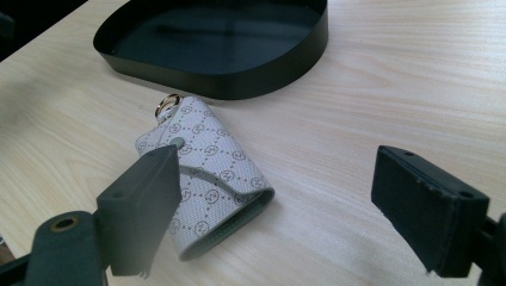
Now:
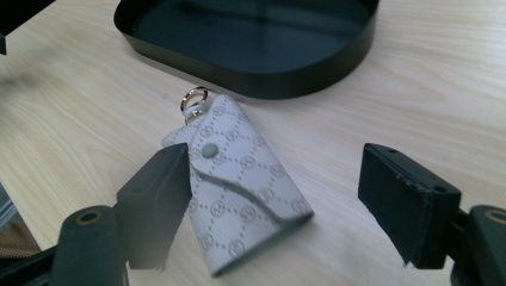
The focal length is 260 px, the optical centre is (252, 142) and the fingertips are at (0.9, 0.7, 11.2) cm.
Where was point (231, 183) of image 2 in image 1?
[196, 170]
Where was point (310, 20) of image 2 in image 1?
[272, 29]
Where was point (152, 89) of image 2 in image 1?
[129, 102]
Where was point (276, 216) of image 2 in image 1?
[236, 193]
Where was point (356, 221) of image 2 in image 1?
[317, 197]
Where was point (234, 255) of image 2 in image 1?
[199, 235]
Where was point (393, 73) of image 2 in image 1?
[345, 67]
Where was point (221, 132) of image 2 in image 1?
[188, 128]
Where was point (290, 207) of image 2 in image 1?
[249, 184]
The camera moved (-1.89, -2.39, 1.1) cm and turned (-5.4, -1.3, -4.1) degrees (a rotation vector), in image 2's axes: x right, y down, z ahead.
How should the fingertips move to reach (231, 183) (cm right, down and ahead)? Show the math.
Same point in image 1: (196, 170)
Lens distortion: small
Corrected for the turn = (196, 170) rotated by (5.4, 1.3, 4.1) degrees = (201, 142)
Disparity in y = 142 - 183 = -41 px
Pixels from centre = 142 - 142 = 0 px
Depth = (focal length × move down - pixels from centre × move ahead) / disparity = (260 × (-2.39) - 0 × 1.1) / (-41) = (-621.4 - 0) / (-41) = -621.4 / (-41) = 15.2 cm
Right of the camera = (x - centre x) × depth / focal length = (231 - 252) × 15.2 / 260 = -1.2 cm
Down from the camera = (y - centre y) × depth / focal length = (183 - 142) × 15.2 / 260 = 2.4 cm
From the fingertips = (right, down, depth) - fingertips = (-1.2, 2.4, 15.2) - (0.9, 0.7, 11.2) = (-2.1, 1.7, 4.0) cm
Between the fingers? no
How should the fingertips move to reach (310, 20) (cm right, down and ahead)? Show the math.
Same point in image 1: (272, 29)
Lens distortion: small
Corrected for the turn = (272, 29) rotated by (5.4, 1.3, 4.1) degrees = (288, 0)
Disparity in x = 288 - 310 = -22 px
Pixels from centre = 288 - 252 = 36 px
Depth = (focal length × move right - pixels from centre × move ahead) / disparity = (260 × (-1.89) - 36 × 1.1) / (-22) = (-491.4 - 39.6) / (-22) = -531 / (-22) = 24.1 cm
Right of the camera = (x - centre x) × depth / focal length = (310 - 252) × 24.1 / 260 = 5.4 cm
Down from the camera = (y - centre y) × depth / focal length = (20 - 142) × 24.1 / 260 = -11.3 cm
From the fingertips = (right, down, depth) - fingertips = (5.4, -11.3, 24.1) - (0.9, 0.7, 11.2) = (4.5, -12.0, 12.9) cm
Between the fingers? no
